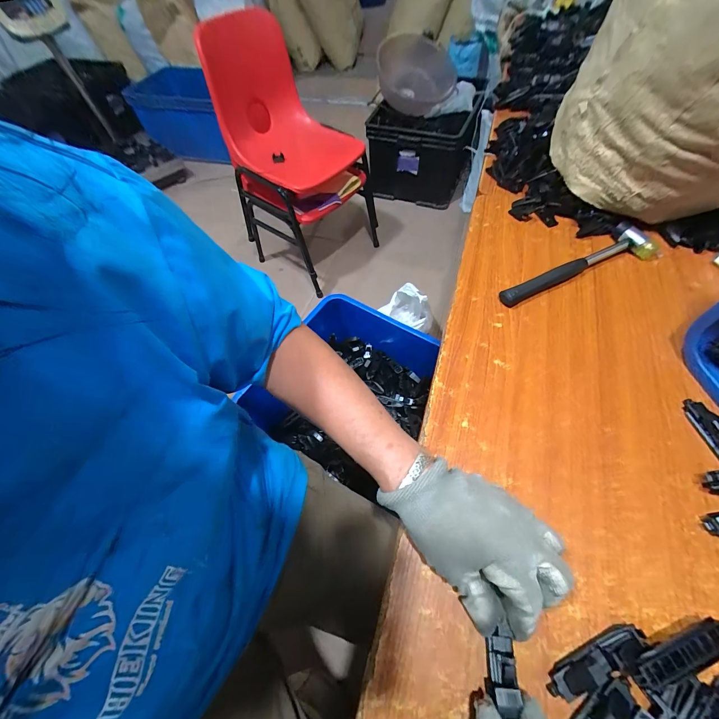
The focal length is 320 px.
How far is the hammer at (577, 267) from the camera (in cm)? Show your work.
Edge pixels: (498, 295), (652, 241)
True size parallel to the image plane: about 22.6 cm
Apparent size = sqrt((652 - 498)^2 + (295 - 241)^2) = 163 px
Distance from the camera = focal length * true size / apparent size = 320 * 22.6 / 163 = 44.4 cm
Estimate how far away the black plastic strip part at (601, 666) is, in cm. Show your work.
Edge pixels: (549, 692), (643, 632)
True size parallel to the image plane: about 8.2 cm
Apparent size = sqrt((643 - 549)^2 + (692 - 632)^2) = 112 px
Distance from the camera = focal length * true size / apparent size = 320 * 8.2 / 112 = 23.4 cm
